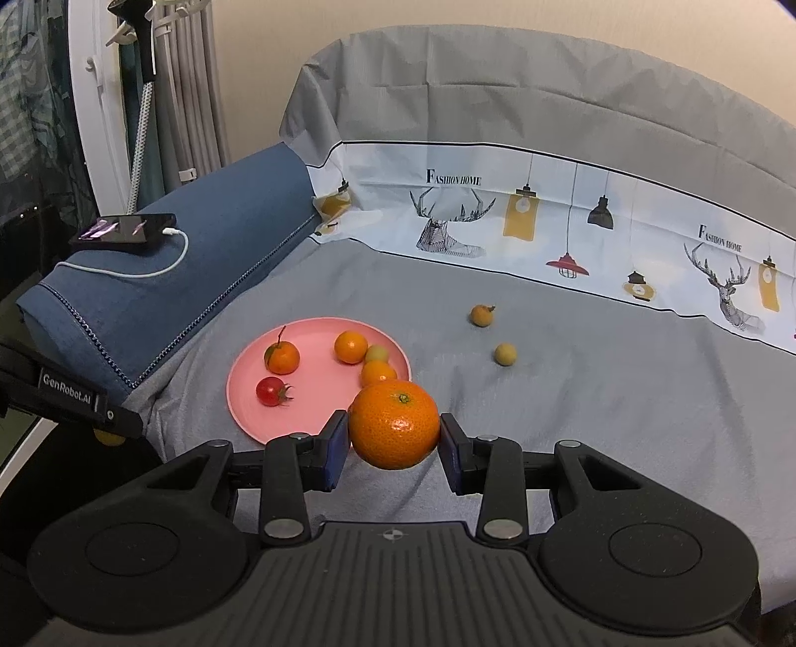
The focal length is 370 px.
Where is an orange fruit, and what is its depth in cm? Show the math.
Position in the image: (393, 418)
Edge pixels: (394, 379), (394, 469)
Apparent size = 469 - 379 = 90 px
True size ≈ 3.3 cm
Depth = focal length · true size / apparent size = 370 · 3.3 / 90 = 13.6 cm
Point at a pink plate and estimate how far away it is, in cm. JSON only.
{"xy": [324, 385], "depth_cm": 40.4}
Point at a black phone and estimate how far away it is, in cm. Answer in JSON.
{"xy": [139, 232], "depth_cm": 36.0}
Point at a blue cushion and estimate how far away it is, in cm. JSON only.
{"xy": [244, 216], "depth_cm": 51.5}
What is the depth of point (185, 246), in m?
0.41
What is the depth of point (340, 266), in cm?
59.8
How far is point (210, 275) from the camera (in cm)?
45.8
